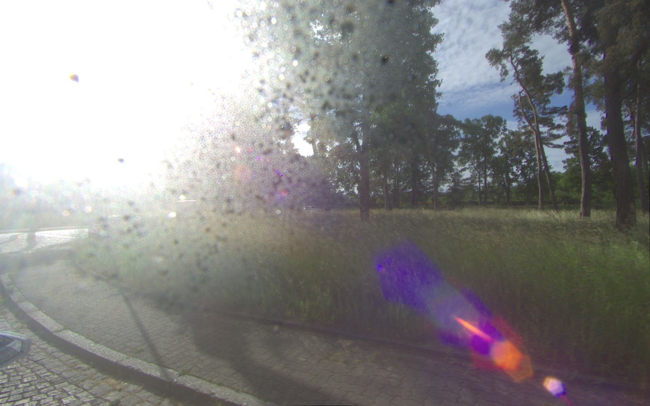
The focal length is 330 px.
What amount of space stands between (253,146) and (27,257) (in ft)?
62.3

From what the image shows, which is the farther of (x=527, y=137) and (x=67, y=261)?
(x=527, y=137)

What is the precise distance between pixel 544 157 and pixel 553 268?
41581 millimetres

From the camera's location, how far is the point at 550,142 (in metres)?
47.1

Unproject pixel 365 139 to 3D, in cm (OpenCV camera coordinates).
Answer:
(235, -393, 1958)

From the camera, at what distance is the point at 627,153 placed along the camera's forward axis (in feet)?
32.6

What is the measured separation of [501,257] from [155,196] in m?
50.5

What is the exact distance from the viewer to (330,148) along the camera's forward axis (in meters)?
20.4

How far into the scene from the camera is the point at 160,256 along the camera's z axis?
6.21 m

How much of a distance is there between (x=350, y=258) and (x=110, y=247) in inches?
255

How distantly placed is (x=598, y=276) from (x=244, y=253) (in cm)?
467

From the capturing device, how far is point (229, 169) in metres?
25.8

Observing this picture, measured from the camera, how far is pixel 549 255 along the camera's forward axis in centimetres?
346

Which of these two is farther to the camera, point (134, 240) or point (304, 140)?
point (304, 140)

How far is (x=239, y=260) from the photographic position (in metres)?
5.19

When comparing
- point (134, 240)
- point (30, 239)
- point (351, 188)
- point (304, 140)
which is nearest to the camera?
point (134, 240)

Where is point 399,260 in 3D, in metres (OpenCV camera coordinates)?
(0.98, 0.64, 4.38)

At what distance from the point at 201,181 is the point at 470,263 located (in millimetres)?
55539

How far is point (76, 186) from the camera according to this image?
53.9 meters

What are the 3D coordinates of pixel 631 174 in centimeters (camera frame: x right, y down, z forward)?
(916, -100, 994)

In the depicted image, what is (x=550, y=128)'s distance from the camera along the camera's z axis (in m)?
46.1

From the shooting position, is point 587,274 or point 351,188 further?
point 351,188

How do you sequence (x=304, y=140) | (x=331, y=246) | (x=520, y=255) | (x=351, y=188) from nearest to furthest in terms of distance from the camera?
(x=520, y=255) < (x=331, y=246) < (x=351, y=188) < (x=304, y=140)
